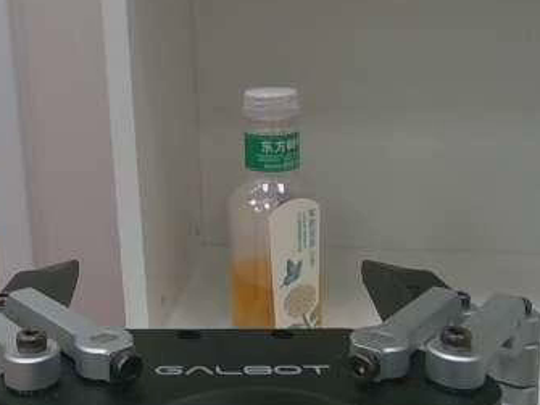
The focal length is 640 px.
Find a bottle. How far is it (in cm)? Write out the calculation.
Position in the image: (274, 223)
Endpoints: (229, 209), (318, 205)
Size in pixels = sqrt((318 - 229)^2 + (209 - 205)^2) = 89 px
Real size ≈ 6.5 cm
Depth = focal length * real size / size in pixels = 640 * 6.5 / 89 = 46.7 cm
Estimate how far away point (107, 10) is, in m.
0.437
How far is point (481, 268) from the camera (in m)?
0.614
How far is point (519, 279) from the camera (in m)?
0.587
